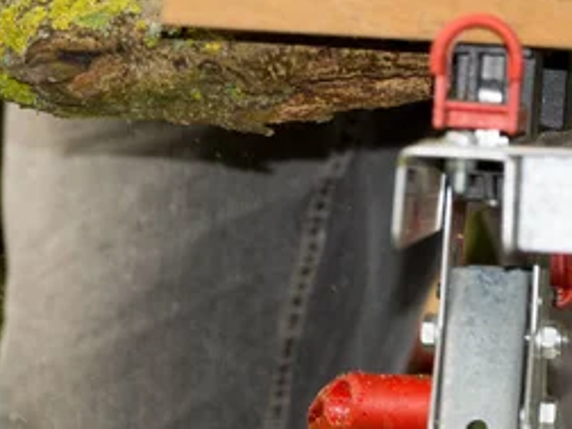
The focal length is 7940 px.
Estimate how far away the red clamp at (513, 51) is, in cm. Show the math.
Opposite edges: (476, 13), (476, 131)
Real size ≈ 4.1 cm
Apparent size = 131 - 13 = 118 px
Distance = focal length · real size / apparent size = 7940 · 4.1 / 118 = 275.9 cm
